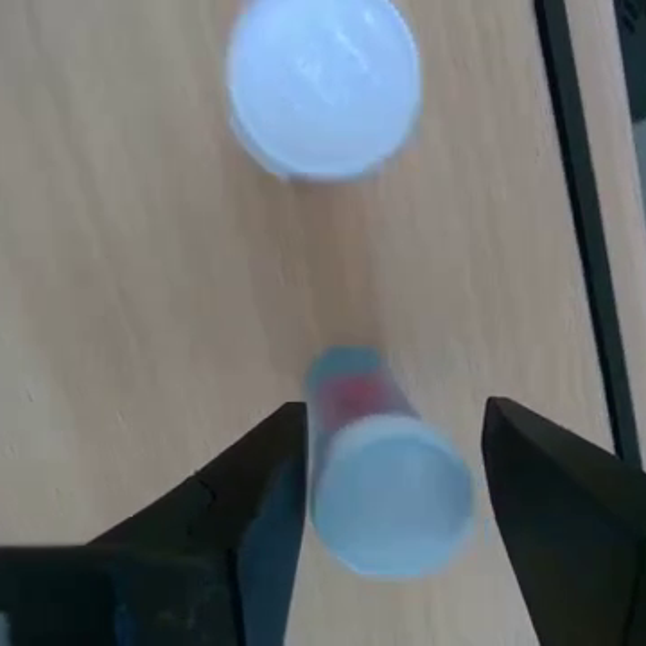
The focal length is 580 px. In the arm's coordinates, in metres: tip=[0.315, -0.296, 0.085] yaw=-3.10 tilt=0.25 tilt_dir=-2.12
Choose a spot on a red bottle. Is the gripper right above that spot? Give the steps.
Red bottle: at (384, 485)
Going straight down, the gripper lands at: (398, 422)
Offset right in the image ≈ -0.007 m
Offset up in the image ≈ -0.003 m
Image right, in the arm's axes = (cos(yaw), sin(yaw)) = (cos(-3.10), sin(-3.10)) = (-0.999, -0.042)
Image up, in the arm's axes = (-sin(yaw), cos(yaw)) = (0.042, -0.999)
Move = offset right × image right + offset up × image up = -0.007 × (-0.999, -0.042) + (-0.003) × (0.042, -0.999) = (0.007, 0.003) m
New position = tip + move = (0.315, -0.296) + (0.007, 0.003) = (0.322, -0.293) m
Distance to move = √(0.007² + 0.003²) = 0.008 m
Lined up (within 0.02 m)? 0.008 < 0.02, so yes
